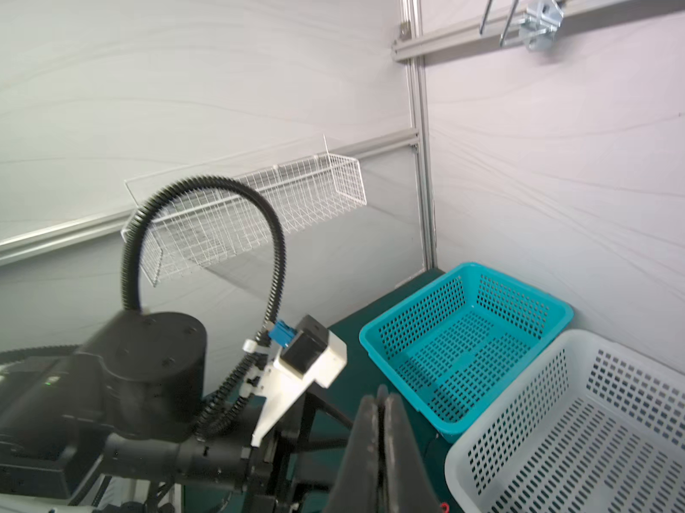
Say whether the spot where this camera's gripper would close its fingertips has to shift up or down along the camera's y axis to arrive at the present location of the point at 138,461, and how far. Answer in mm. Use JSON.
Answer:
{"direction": "down", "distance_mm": 89}

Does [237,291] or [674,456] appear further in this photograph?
[237,291]

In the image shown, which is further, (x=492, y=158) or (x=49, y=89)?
(x=492, y=158)

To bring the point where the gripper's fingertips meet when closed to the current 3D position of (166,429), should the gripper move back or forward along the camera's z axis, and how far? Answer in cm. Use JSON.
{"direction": "forward", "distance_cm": 12.5}

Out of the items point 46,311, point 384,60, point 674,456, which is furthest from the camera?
point 384,60

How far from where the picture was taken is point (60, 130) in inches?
19.11

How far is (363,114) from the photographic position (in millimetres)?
666

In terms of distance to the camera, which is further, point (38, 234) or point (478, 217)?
point (478, 217)

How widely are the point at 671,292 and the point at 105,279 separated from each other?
3.058ft

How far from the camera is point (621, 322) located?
0.451 m

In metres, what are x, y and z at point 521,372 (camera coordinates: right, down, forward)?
(0.285, 0.173, 0.427)

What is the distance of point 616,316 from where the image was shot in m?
0.455

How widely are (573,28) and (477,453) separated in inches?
23.18

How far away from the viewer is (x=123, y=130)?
1.682 ft

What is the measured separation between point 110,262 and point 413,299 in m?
0.575

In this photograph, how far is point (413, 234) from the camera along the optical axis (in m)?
0.861

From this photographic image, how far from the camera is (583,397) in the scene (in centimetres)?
46.1

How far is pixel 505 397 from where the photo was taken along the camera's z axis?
40.2 centimetres

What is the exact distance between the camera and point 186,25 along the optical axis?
49.6 centimetres

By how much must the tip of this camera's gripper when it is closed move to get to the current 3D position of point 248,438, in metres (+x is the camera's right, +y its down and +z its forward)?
(-0.084, 0.087, 0.149)

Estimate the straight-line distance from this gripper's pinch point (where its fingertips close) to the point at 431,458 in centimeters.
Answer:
47.2

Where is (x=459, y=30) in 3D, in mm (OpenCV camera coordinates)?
(209, -380, 481)

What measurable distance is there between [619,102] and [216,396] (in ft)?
1.904

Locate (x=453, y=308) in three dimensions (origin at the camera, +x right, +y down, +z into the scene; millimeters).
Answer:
(280, 122, 692)

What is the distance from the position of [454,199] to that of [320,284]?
41.1 cm

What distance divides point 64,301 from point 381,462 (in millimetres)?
686

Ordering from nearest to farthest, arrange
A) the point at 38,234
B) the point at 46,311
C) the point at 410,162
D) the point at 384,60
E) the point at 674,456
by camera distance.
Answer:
the point at 674,456
the point at 38,234
the point at 46,311
the point at 384,60
the point at 410,162
